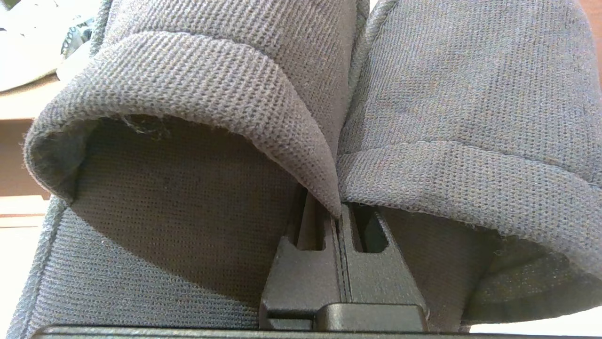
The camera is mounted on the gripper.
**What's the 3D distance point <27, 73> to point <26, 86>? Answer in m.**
0.044 meters

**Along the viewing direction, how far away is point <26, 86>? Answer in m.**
0.712 meters

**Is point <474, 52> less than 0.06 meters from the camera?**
no

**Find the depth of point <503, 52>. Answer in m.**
0.126 meters

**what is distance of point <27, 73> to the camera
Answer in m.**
0.730 meters

